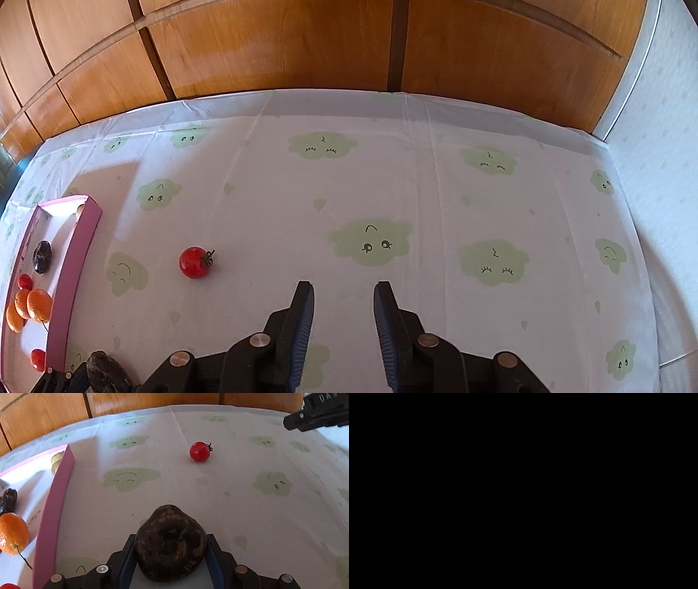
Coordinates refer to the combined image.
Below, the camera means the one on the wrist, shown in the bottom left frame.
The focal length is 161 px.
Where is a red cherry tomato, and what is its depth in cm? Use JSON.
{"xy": [199, 451], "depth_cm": 18.8}
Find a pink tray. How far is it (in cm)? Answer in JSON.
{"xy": [53, 512], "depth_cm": 12.5}
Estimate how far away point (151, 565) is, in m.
0.089
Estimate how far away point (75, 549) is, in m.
0.117
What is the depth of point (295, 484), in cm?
16.7
